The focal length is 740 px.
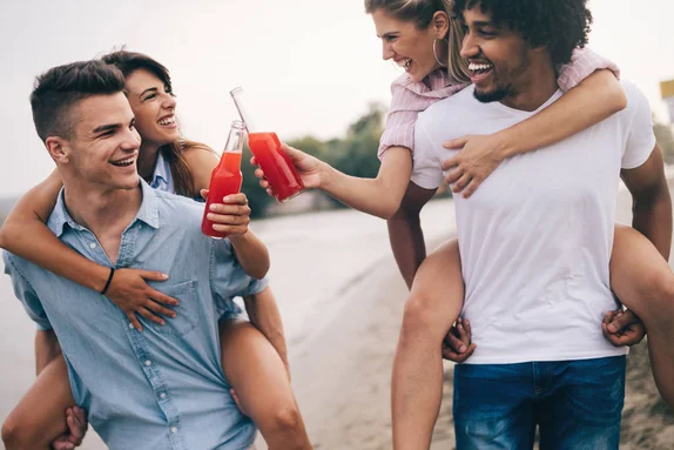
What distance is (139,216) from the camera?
2.15 meters

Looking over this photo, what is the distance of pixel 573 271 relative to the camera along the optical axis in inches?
73.0

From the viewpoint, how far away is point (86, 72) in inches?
85.1

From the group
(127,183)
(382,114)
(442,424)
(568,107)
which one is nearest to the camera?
(568,107)

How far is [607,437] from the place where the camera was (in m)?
1.93

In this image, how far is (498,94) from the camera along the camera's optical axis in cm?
182

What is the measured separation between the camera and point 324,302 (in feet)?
23.3

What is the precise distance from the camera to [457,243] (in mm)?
2078

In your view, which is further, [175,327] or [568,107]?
[175,327]

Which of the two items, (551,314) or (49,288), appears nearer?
(551,314)

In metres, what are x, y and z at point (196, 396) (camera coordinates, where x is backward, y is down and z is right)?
(-2.19, 0.50, -0.41)

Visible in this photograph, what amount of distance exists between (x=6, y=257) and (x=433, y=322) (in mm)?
1311

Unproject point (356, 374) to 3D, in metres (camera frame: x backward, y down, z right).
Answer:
(-4.71, 0.95, 0.12)

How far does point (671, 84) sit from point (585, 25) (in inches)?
191

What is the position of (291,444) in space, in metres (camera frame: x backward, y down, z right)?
(-2.08, 0.61, -0.13)

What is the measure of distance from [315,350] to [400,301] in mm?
743

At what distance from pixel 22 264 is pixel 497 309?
1.38m

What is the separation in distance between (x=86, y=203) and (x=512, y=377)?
1307mm

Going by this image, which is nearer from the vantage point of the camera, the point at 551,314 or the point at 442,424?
the point at 551,314

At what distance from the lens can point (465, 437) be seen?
1959 mm

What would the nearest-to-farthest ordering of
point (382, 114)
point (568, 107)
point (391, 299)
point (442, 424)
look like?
point (568, 107), point (442, 424), point (391, 299), point (382, 114)

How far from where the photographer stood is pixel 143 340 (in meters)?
2.14

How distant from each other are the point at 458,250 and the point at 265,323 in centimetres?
71
